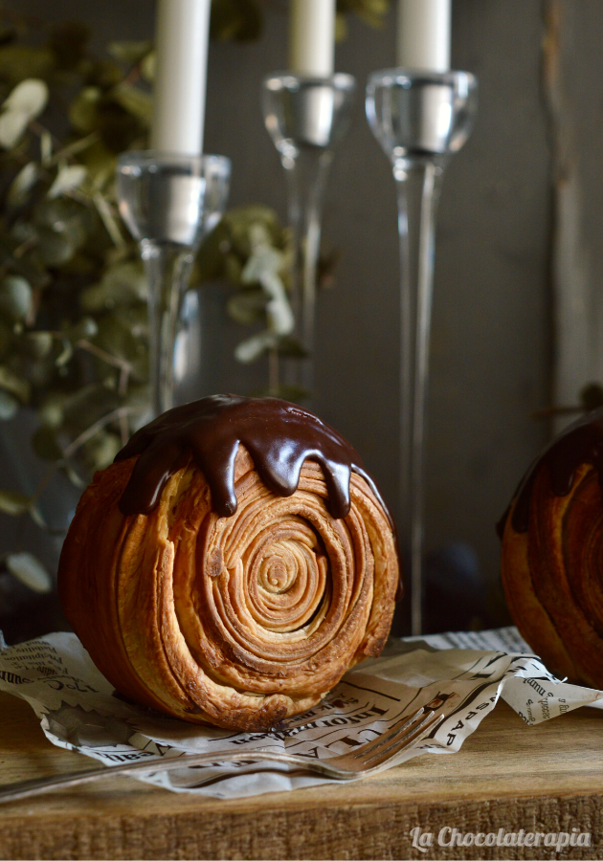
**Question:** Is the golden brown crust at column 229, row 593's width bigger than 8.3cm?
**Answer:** yes

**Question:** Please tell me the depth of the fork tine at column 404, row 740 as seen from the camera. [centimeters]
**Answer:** 41.2

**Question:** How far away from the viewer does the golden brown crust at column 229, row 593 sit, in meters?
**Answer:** 0.421

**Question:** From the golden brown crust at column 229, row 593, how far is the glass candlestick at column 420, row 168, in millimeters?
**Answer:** 241

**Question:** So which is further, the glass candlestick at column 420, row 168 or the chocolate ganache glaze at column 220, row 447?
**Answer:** glass candlestick

